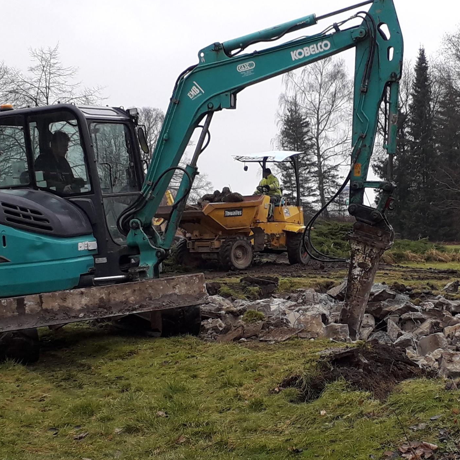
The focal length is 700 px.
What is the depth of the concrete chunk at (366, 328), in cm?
933.6
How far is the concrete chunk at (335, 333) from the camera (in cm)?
798.8
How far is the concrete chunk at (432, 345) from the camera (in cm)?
738.7
